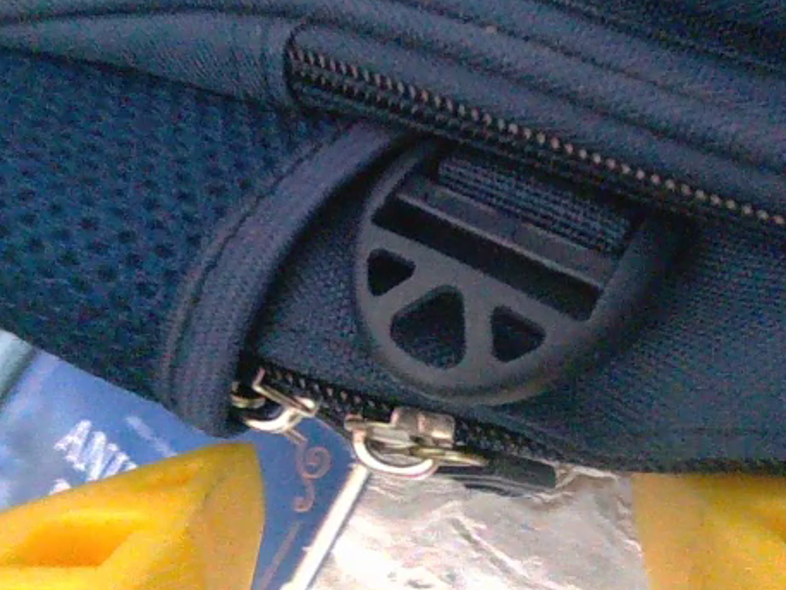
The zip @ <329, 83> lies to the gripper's left.
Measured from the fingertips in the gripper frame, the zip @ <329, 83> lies 1 cm left, 5 cm up and 1 cm forward.
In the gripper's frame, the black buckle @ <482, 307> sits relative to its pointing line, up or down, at 3 cm up.
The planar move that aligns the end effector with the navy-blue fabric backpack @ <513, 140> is 1 cm right and 5 cm up.
